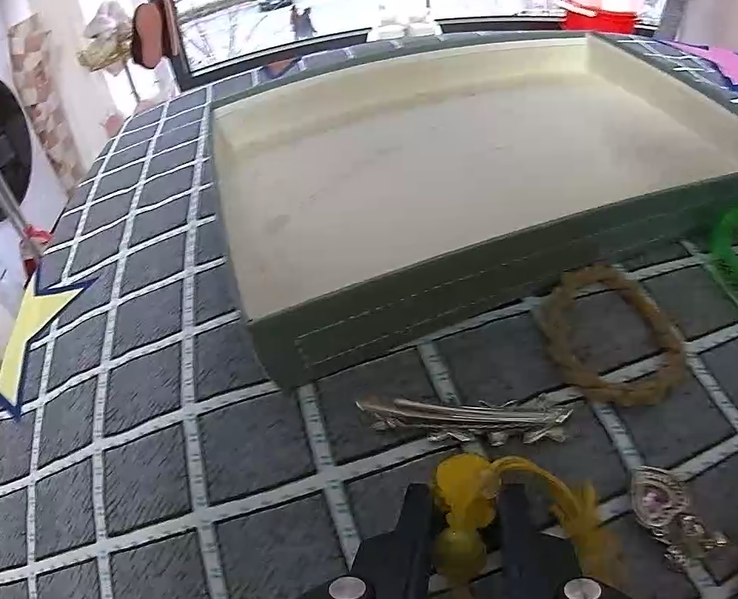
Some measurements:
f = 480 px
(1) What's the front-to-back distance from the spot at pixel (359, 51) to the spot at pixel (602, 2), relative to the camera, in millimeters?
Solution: 1035 mm.
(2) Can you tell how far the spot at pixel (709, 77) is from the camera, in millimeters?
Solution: 333 mm.
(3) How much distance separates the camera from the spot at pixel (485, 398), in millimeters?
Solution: 141 mm.
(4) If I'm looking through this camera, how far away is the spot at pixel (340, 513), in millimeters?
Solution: 124 mm.
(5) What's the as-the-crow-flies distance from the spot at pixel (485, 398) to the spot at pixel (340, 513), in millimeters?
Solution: 56 mm.
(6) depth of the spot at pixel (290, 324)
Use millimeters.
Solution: 135 mm.
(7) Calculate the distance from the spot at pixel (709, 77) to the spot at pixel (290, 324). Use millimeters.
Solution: 450 mm.
